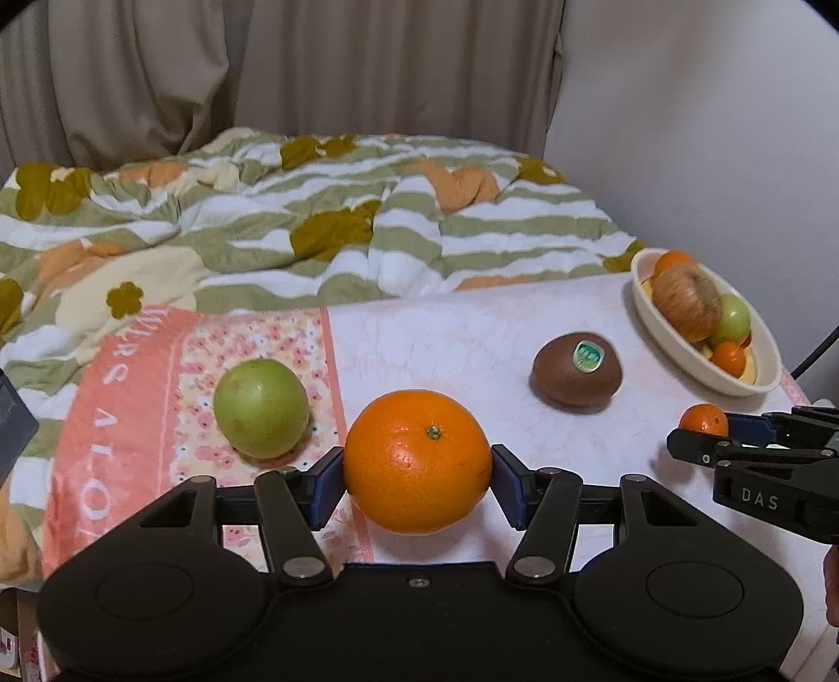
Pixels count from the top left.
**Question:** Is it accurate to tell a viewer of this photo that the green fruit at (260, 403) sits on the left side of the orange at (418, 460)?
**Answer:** yes

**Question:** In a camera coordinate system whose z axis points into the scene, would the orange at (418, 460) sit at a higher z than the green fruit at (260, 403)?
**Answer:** no

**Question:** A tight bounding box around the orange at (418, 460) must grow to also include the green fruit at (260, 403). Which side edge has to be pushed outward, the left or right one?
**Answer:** left

